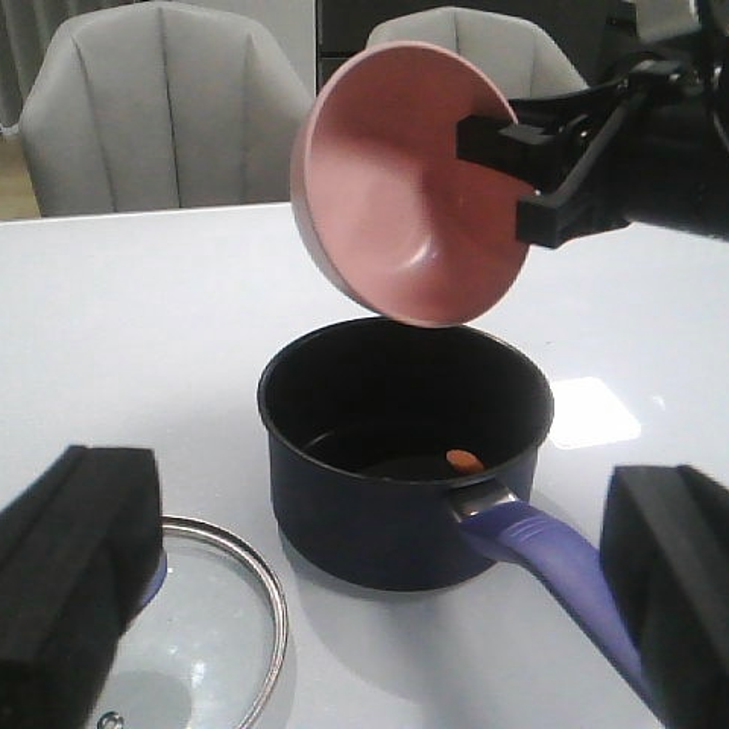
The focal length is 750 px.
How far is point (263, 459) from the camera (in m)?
0.509
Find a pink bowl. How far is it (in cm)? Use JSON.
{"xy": [404, 224], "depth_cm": 38.8}
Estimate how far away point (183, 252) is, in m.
0.786
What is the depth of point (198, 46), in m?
1.174
